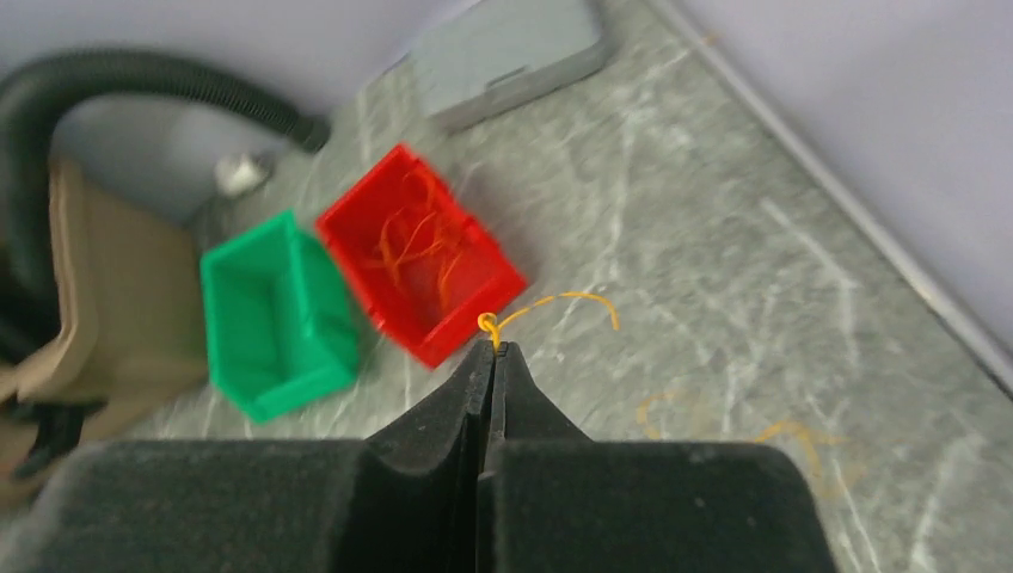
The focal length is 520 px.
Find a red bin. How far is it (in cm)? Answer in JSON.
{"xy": [427, 269], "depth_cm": 51.4}
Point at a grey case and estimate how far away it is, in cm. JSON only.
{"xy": [522, 47], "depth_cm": 52.1}
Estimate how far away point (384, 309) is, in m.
0.46
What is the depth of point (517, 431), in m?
0.08
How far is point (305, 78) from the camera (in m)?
0.62
